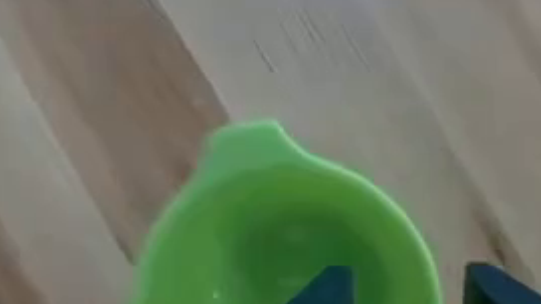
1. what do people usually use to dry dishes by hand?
a dish towel
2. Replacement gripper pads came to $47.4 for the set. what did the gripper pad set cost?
The gripper pad set cost $47.4.
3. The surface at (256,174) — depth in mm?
roughly 139 millimetres
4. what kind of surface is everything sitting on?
a wood-look plank surface
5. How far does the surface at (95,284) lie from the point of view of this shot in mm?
roughly 185 millimetres
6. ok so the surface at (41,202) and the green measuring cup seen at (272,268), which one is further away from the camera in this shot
the surface at (41,202)
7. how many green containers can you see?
There is one green container.
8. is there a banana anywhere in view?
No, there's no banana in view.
